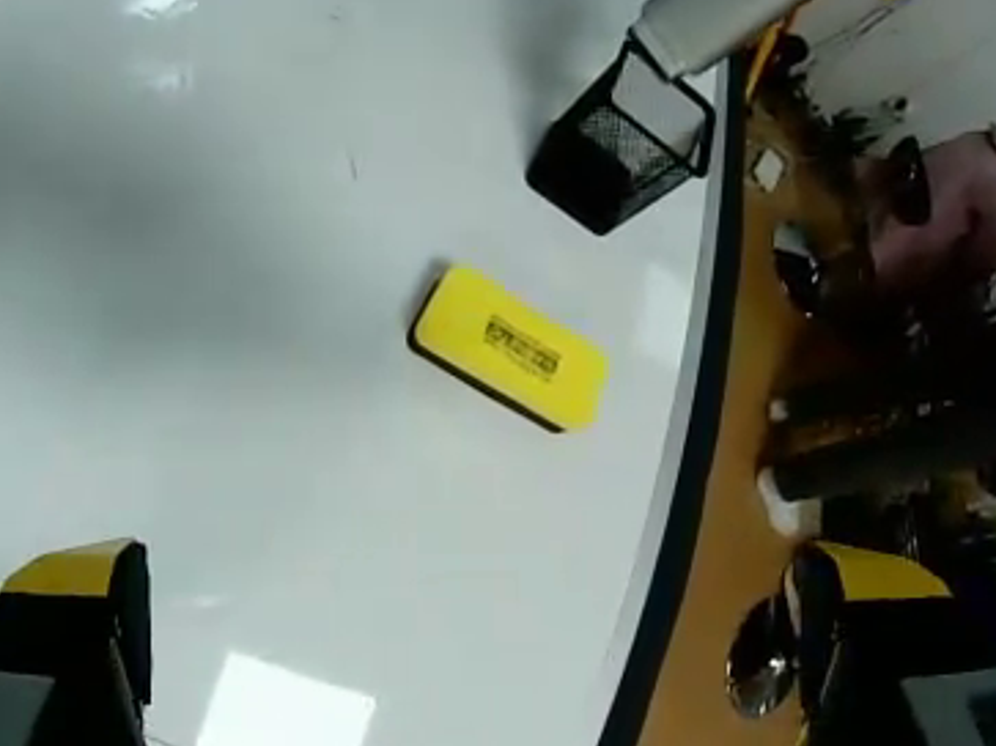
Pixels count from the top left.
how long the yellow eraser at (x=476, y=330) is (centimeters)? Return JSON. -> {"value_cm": 10.9}
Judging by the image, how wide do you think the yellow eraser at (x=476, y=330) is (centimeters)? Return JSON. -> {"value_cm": 5.4}
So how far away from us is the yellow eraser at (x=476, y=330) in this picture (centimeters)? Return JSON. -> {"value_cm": 30.1}
